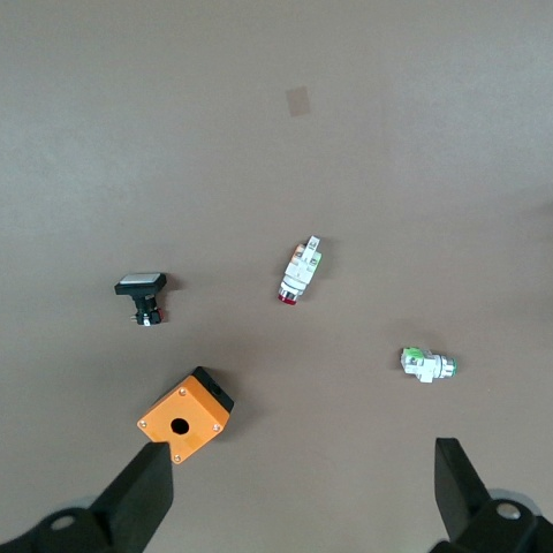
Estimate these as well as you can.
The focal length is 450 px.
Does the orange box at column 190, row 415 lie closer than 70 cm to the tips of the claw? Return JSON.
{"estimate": true}
